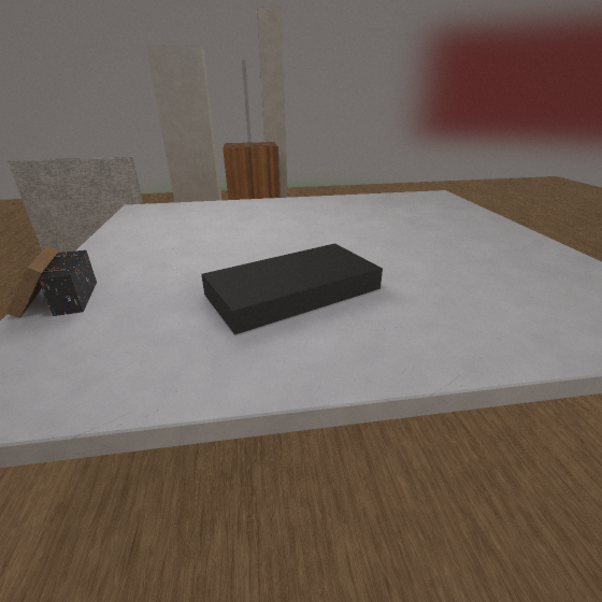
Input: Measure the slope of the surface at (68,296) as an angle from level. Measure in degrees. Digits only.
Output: 90
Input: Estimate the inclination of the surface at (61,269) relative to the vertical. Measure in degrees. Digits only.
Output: 90
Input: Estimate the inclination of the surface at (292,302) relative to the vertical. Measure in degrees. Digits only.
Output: 0
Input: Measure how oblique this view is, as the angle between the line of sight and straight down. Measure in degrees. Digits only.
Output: 60
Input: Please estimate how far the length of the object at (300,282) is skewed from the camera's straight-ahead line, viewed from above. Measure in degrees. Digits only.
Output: 60
